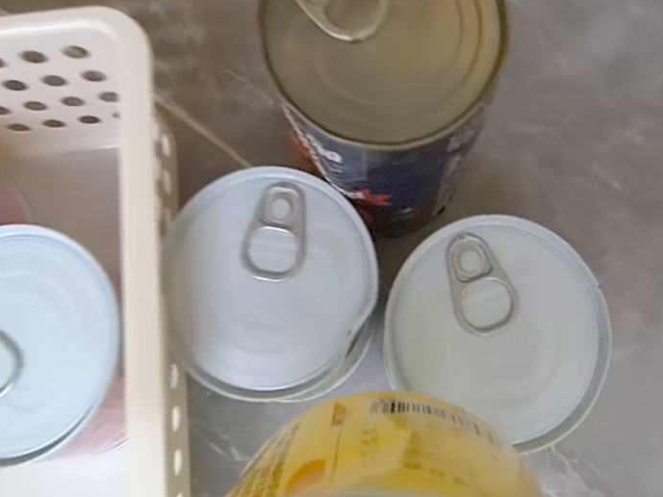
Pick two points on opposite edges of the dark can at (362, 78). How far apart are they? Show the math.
Real size ≈ 6.8 cm
Edge pixels: (284, 108), (506, 24)
Size in the image = √((506 - 284)² + (108 - 24)²) = 237 px
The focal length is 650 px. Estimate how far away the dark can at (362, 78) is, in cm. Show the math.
Distance = focal length × real size / size in the image = 650 × 6.8 / 237 = 18.6 cm
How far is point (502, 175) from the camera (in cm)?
29.1
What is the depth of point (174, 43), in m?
0.305
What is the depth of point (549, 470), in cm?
26.6
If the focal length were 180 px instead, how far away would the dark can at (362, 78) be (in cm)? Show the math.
Distance = focal length × real size / size in the image = 180 × 6.8 / 237 = 5.2 cm
